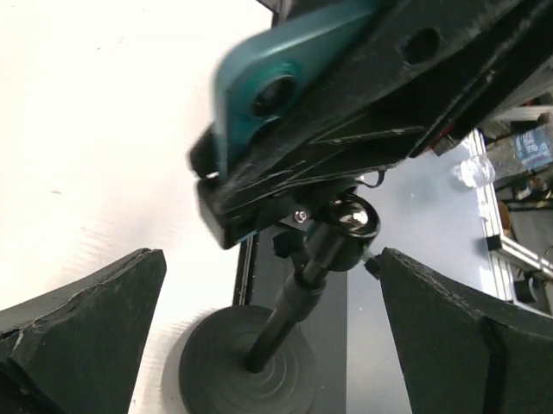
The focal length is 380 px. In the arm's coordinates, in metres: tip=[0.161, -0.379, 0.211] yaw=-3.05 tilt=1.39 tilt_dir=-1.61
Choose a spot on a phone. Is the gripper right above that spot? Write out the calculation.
Phone: at (273, 65)
Spot straight below the gripper: (125, 325)
Gap right in the picture ≈ -0.042 m (measured in the arm's xy plane; from this camera angle, the point appears right of the landing spot)
Gap up in the picture ≈ 0.026 m
Picture right, in the arm's axes = (cos(yaw), sin(yaw)) = (cos(-3.05), sin(-3.05)) = (-0.996, -0.091)
Picture up, in the arm's axes = (-sin(yaw), cos(yaw)) = (0.091, -0.996)
Move = gap right * picture right + gap up * picture up = -0.042 * (-0.996, -0.091) + 0.026 * (0.091, -0.996) = (0.044, -0.022) m
New position = tip + move = (0.161, -0.379) + (0.044, -0.022) = (0.205, -0.401) m
Length of the move = sqrt(0.044^2 + (-0.022)^2) = 0.049 m
Lined up (within 0.02 m)? 0.049 >= 0.02, so no
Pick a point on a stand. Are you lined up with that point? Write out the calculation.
Stand: at (247, 373)
Spot straight below the gripper: (125, 325)
Gap right in the picture ≈ 0.095 m
Gap up in the picture ≈ -0.031 m
Picture right, in the arm's axes = (cos(yaw), sin(yaw)) = (cos(-3.05), sin(-3.05)) = (-0.996, -0.091)
Picture up, in the arm's axes = (-sin(yaw), cos(yaw)) = (0.091, -0.996)
Move = gap right * picture right + gap up * picture up = 0.095 * (-0.996, -0.091) + (-0.031) * (0.091, -0.996) = (-0.097, 0.022) m
New position = tip + move = (0.161, -0.379) + (-0.097, 0.022) = (0.064, -0.357) m
Length of the move = sqrt((-0.097)^2 + 0.022^2) = 0.099 m
Lined up (within 0.02 m)? 0.099 >= 0.02, so no
